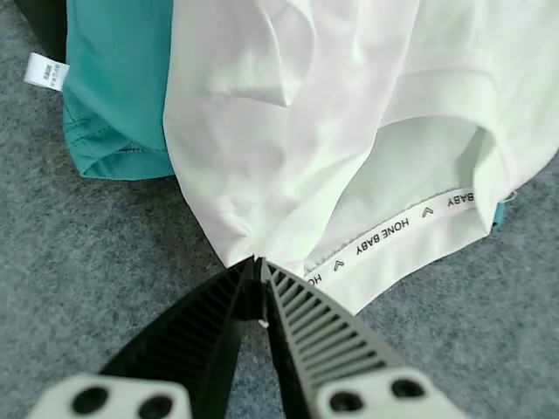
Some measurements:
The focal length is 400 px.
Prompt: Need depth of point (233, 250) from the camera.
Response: 14.4 centimetres

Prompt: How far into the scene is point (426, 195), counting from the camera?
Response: 17.9 centimetres

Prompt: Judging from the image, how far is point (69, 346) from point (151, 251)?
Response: 5.2 centimetres

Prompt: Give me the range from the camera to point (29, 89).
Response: 18.1 centimetres

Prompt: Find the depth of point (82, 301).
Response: 17.5 centimetres

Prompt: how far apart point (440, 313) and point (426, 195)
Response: 5.3 centimetres

